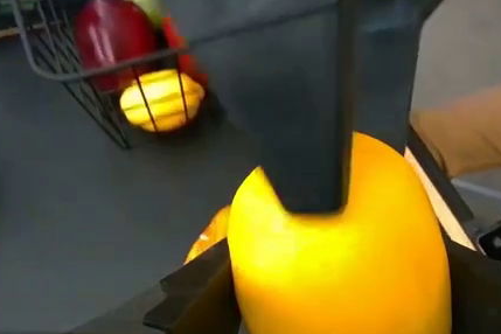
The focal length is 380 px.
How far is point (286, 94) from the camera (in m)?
0.067
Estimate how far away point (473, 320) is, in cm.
8.6
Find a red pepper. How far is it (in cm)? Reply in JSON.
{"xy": [116, 37], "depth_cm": 32.3}
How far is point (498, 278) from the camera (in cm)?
7.7
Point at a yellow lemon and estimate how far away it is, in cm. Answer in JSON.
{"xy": [341, 273], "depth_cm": 7.6}
